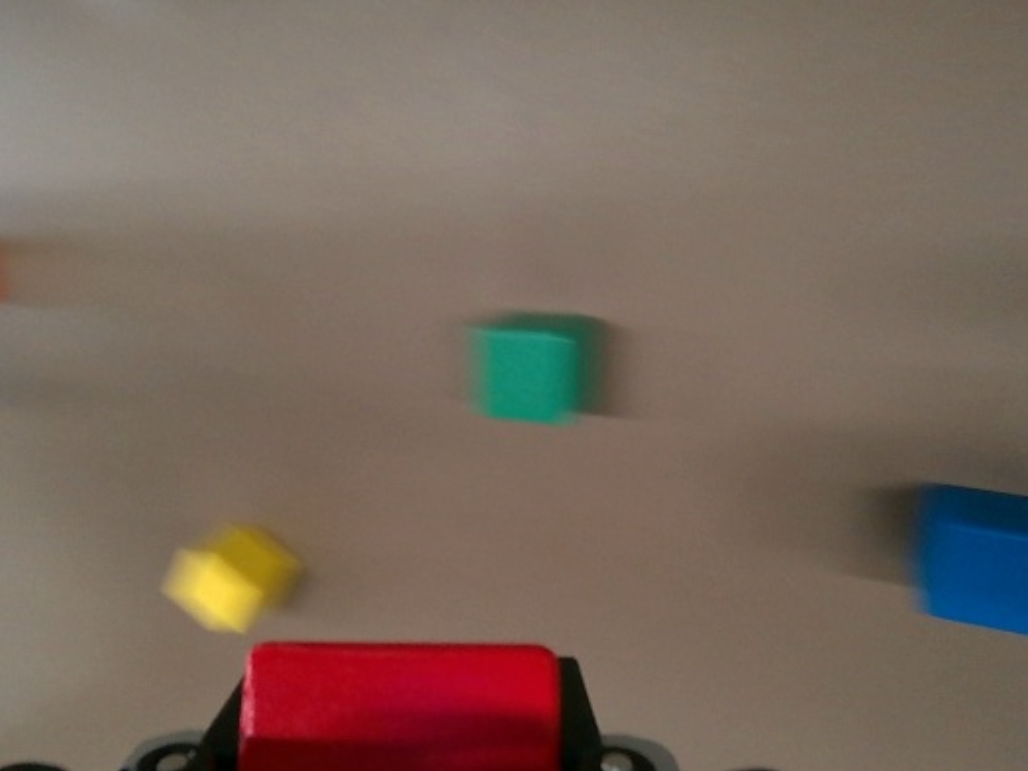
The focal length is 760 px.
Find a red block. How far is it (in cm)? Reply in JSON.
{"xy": [399, 732], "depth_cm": 11.8}
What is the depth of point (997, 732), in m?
0.404
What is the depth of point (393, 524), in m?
0.542
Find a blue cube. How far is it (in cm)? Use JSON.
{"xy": [995, 560], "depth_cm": 34.0}
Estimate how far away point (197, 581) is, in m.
0.578
